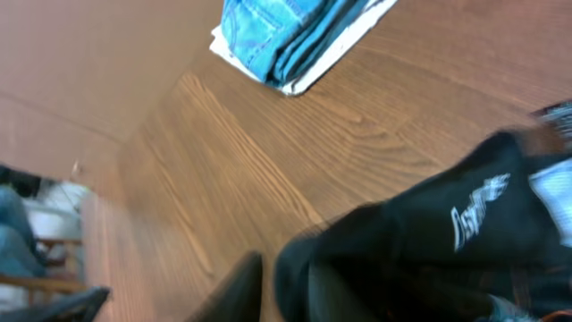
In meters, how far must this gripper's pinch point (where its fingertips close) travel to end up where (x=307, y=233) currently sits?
0.25

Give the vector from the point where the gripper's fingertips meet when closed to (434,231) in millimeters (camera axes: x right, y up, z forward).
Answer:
(122, -22, 137)

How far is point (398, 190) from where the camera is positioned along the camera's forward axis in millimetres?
303

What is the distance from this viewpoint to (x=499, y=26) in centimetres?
31.5

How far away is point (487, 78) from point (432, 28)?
10.6 centimetres

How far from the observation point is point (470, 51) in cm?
32.1

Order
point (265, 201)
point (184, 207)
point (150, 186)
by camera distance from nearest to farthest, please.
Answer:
point (265, 201) < point (184, 207) < point (150, 186)

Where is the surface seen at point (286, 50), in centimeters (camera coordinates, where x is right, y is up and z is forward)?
(0.4, 15.0, 39.8)

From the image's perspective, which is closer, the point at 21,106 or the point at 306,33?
the point at 306,33

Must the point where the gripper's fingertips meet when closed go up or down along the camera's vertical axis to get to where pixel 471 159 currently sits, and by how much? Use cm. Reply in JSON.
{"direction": "up", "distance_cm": 3.5}

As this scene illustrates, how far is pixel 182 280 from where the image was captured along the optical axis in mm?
417

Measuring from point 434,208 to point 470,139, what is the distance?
0.10 m

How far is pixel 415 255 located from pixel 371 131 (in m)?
0.16

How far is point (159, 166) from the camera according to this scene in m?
0.58

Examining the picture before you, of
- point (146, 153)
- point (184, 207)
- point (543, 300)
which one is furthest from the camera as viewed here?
point (146, 153)

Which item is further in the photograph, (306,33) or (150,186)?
(150,186)

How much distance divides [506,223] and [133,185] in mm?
620

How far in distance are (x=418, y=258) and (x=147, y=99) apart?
2.227ft

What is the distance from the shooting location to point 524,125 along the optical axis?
26.4cm

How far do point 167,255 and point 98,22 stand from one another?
0.47 meters

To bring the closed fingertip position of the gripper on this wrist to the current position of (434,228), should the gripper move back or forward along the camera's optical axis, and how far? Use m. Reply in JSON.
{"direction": "forward", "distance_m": 0.138}

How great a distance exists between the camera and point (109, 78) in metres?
0.63

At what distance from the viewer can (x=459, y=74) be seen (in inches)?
12.49

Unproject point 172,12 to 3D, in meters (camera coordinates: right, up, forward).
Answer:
(-0.239, 0.315, 0.618)

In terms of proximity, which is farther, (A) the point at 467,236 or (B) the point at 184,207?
(B) the point at 184,207

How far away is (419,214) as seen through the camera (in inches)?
9.48

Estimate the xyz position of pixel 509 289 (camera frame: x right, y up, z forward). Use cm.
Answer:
(16.1, -9.2, 20.4)
